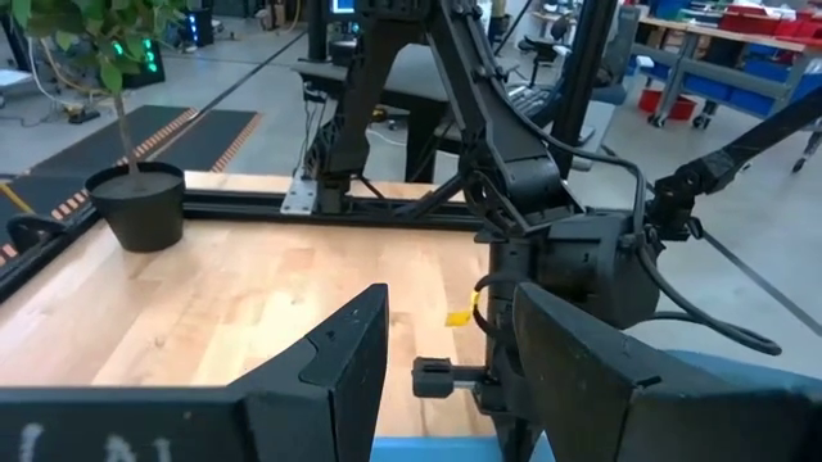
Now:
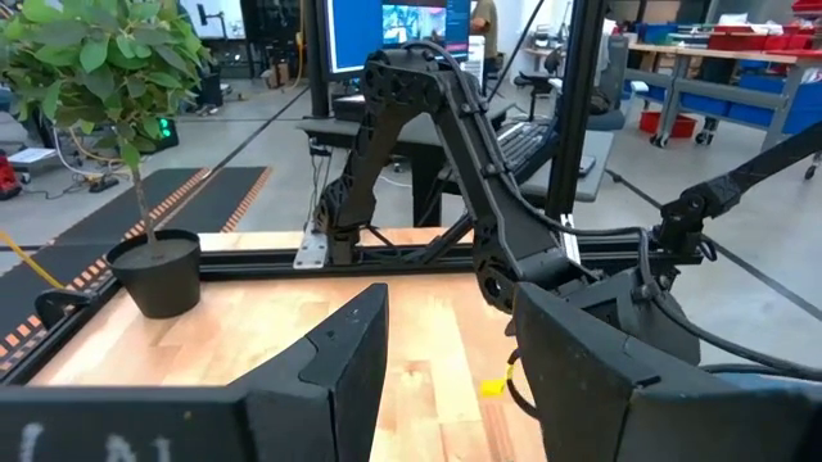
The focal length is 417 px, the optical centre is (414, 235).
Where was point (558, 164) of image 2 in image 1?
[558, 128]
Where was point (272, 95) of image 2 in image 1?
[267, 37]
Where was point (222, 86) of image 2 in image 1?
[214, 23]
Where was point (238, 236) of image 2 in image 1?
[224, 177]
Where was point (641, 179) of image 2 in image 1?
[635, 155]
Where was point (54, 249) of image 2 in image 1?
[30, 179]
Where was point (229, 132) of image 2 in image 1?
[219, 73]
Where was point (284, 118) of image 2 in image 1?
[278, 63]
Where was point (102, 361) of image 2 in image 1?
[79, 288]
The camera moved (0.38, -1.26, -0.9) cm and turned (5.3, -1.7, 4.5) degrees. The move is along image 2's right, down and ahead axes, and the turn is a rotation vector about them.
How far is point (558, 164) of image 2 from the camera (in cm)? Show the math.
Match in image 1: (558, 128)
Lens distortion: small
With the camera's turn undone = (558, 128) rotated by (-5.3, 1.7, -4.5) degrees = (562, 156)
Shift in y = 156 - 164 = -8 px, too small to triangulate
Depth ≈ 65.8 cm
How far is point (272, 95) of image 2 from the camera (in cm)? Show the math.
Match in image 1: (267, 37)
Lens distortion: small
With the camera's turn undone = (267, 37) rotated by (-5.3, 1.7, -4.5) degrees = (273, 95)
Shift in x = 273 - 272 = 1 px, too small to triangulate
Depth ≈ 633.2 cm
